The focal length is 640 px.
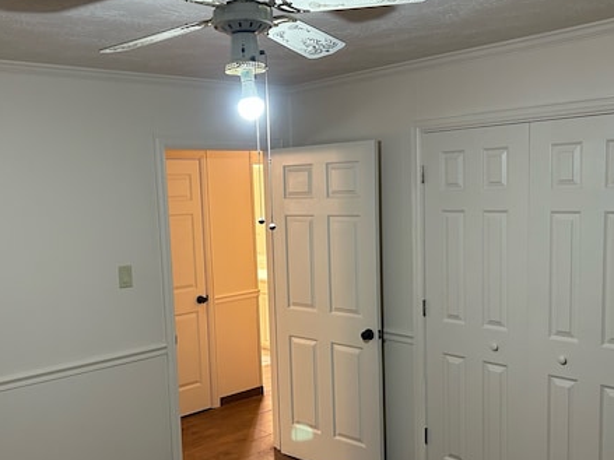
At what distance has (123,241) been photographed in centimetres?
337

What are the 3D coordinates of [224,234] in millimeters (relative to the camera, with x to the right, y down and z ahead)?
(-658, 35, 5033)

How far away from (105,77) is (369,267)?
5.65 feet

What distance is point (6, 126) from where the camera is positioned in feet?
9.68

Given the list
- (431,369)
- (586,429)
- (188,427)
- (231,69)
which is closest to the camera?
(231,69)

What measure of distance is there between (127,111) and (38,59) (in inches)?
22.3

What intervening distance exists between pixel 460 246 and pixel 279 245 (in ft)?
3.85

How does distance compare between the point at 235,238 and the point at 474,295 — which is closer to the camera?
the point at 474,295

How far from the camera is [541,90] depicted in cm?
293

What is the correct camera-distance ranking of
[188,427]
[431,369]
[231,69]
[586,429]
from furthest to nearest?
[188,427]
[431,369]
[586,429]
[231,69]

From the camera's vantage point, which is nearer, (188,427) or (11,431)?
(11,431)

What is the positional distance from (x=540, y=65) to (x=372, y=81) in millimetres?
957

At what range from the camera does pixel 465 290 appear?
3281mm

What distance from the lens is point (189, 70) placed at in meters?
3.34

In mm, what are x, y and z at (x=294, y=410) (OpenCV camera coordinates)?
(-81, 1150, 3995)

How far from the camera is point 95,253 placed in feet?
10.7

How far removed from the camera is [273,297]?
4033 millimetres

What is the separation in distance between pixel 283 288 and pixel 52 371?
1.46 metres

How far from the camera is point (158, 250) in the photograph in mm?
3504

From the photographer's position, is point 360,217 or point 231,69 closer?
point 231,69

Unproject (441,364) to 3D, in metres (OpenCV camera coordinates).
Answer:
(0.72, 0.72, 3.41)

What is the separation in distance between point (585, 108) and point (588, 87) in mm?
89

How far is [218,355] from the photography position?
5015mm
